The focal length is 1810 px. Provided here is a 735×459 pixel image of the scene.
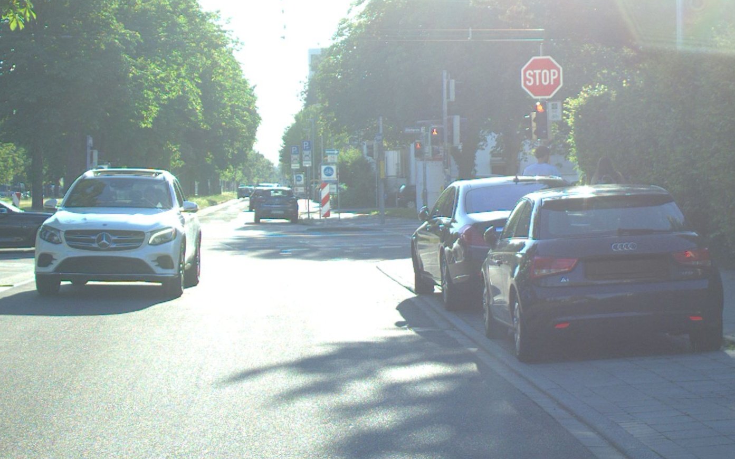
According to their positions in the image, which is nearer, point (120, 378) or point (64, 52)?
point (120, 378)

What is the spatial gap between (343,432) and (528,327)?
447cm

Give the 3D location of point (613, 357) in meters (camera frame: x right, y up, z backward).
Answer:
(2.07, -1.07, -15.19)

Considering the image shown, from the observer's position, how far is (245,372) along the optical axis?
14462mm

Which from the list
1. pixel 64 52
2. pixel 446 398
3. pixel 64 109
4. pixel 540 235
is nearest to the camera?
pixel 446 398

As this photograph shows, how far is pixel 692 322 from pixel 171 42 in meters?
61.8

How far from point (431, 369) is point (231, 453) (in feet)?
15.7

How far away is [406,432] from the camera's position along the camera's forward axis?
10953mm

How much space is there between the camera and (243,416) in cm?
1175

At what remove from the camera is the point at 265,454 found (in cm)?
1011

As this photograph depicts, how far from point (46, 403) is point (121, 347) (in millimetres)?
4100

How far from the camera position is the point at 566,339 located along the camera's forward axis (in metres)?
14.4

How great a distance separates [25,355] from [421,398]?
14.5ft

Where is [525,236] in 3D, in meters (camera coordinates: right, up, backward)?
(1.41, -0.06, -16.11)

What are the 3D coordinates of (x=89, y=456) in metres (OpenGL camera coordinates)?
(-1.54, -1.25, -10.04)

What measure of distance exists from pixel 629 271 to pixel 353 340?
401 centimetres

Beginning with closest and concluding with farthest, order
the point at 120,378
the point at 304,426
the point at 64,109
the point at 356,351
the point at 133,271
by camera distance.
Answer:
the point at 304,426
the point at 120,378
the point at 356,351
the point at 133,271
the point at 64,109

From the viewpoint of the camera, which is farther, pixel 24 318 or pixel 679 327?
pixel 24 318

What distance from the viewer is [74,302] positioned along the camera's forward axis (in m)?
22.4

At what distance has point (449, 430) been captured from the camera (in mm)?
11049

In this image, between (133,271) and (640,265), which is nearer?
(640,265)

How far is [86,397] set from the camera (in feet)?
41.9

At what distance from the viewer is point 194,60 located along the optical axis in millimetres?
78922
